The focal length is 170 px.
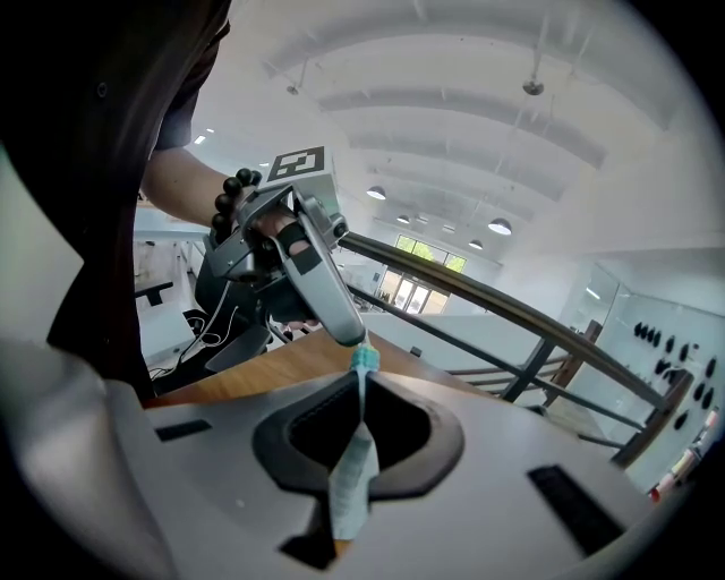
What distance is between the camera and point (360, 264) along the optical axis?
737.9 cm

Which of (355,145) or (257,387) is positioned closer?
(257,387)

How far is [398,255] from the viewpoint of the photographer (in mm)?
648

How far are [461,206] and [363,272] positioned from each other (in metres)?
4.583

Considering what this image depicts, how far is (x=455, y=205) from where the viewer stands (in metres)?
4.887

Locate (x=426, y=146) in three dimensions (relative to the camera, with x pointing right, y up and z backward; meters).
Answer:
(1.457, 3.162, -3.140)

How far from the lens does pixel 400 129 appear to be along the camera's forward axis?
9.609 feet

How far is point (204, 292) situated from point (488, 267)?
742.9 centimetres

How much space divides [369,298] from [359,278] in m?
6.675

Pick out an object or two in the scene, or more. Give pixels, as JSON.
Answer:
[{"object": "pouch", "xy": [354, 476]}]

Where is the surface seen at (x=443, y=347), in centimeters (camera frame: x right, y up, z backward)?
(103.8, -81.2, -200.2)

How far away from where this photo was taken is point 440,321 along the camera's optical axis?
199.4cm

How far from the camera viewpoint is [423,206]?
5.970 metres

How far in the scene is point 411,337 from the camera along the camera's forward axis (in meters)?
2.198

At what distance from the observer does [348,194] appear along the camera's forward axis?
5701 mm

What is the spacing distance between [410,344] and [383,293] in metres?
5.702

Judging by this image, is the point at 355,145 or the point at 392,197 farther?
the point at 392,197
